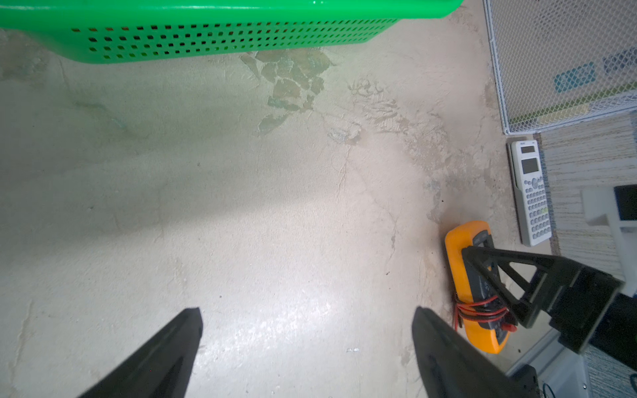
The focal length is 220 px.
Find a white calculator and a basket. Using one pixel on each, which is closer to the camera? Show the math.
White calculator: pixel (531, 205), depth ≈ 37.3 cm
Basket: pixel (94, 43), depth ≈ 13.0 cm
Compare the depths: 13.0 < 37.3
Closer to the camera: basket
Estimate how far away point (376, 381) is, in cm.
23.9
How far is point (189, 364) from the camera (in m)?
0.085
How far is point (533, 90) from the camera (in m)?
0.350
